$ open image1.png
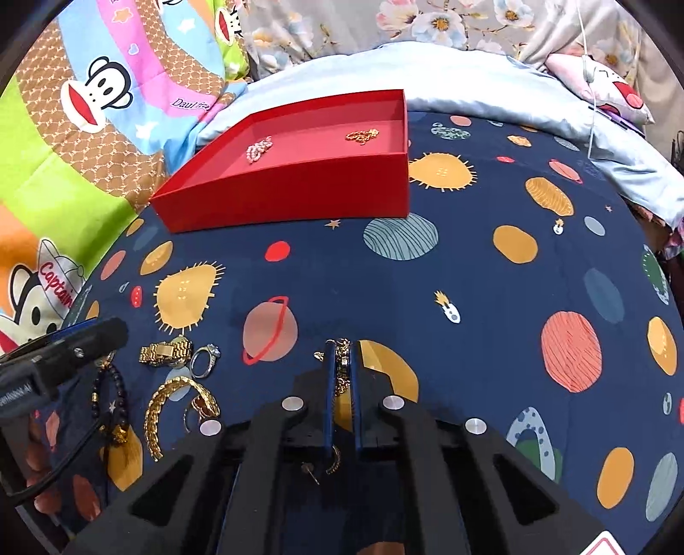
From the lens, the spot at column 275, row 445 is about six centimetres away.
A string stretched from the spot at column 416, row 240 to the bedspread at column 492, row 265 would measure five centimetres.
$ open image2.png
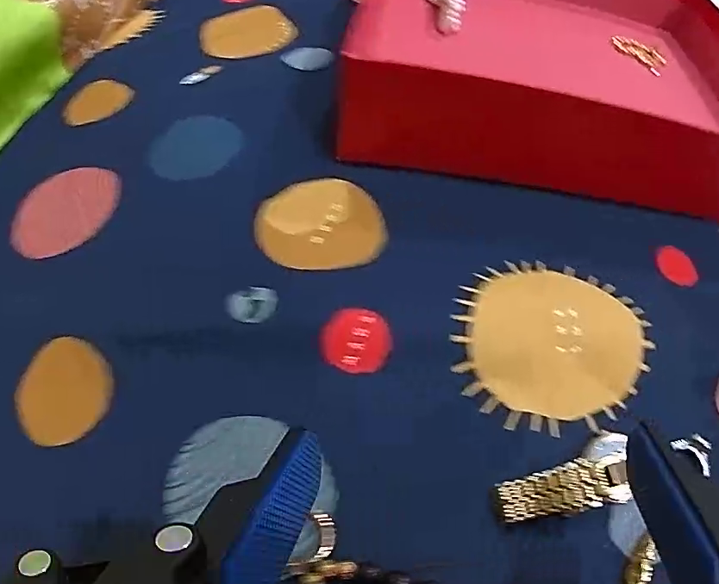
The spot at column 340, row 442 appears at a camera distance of fifteen centimetres.
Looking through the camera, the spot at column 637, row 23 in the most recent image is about thirty-four centimetres away.
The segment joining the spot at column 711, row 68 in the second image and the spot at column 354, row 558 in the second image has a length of thirty-seven centimetres.
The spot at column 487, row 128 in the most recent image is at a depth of nineteen centimetres.
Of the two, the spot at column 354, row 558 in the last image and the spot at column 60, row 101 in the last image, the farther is the spot at column 60, row 101 in the last image.
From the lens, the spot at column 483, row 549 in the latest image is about thirteen centimetres away.
